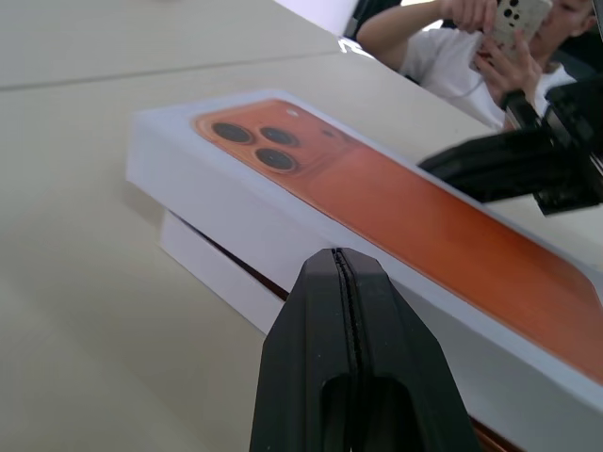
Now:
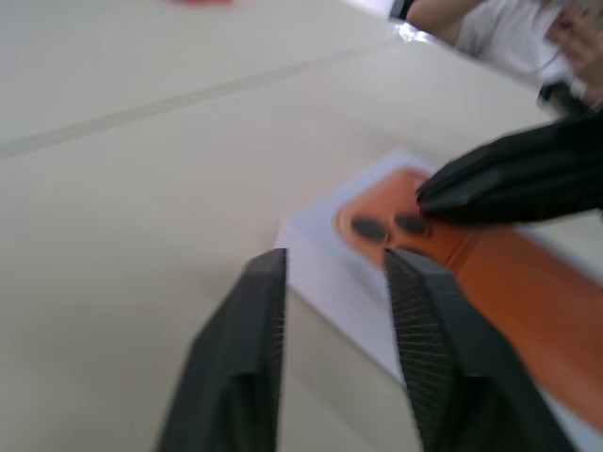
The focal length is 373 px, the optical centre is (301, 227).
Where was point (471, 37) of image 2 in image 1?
[415, 63]
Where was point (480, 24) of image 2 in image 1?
[423, 51]
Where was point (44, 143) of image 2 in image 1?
out of view
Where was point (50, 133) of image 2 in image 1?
out of view
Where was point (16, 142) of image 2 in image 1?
out of view
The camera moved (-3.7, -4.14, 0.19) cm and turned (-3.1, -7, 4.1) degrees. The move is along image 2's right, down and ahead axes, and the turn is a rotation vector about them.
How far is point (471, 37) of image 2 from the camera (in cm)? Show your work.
Match in image 1: (415, 63)
Lens distortion: small
With the camera's turn undone = (415, 63) rotated by (3.1, 7, -4.1) degrees = (457, 20)
Disparity in y = 20 − 37 = -17 px
Pixels from centre = 20 − 227 = -207 px
Depth = (focal length × move down − pixels from centre × move ahead) ÷ disparity = (373 × (-4.14) − (-207) × 0.19) ÷ (-17) = (-1544.22 − (-39.33)) ÷ (-17) = -1504.89 ÷ (-17) = 88.5 cm
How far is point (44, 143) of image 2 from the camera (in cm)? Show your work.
Match in image 1: out of view, so can't triangulate
Depth ≈ 17.1 cm
